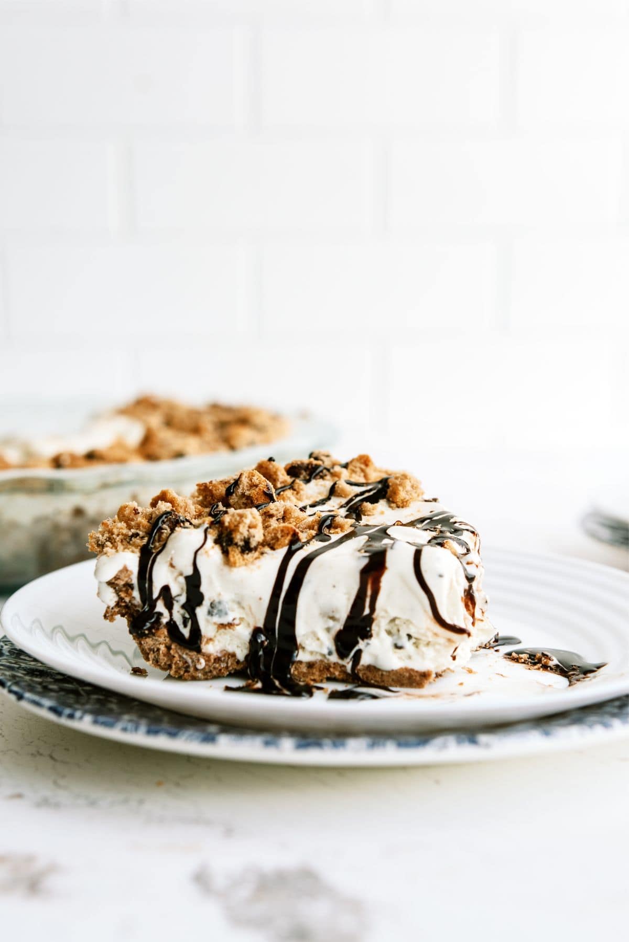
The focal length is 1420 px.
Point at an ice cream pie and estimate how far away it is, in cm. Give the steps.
Position in the image: (296, 578)
Endpoints: (98, 570), (480, 584)
Size in the image = √((480 − 98)² + (584 − 570)²) = 382 px
Actual size ≈ 11.5 cm
Depth = focal length × actual size ÷ size in the image = 1420 × 11.5 ÷ 382 = 42.7 cm
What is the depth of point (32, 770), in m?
0.38
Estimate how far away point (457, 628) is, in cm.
42.2
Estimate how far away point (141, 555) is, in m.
0.43
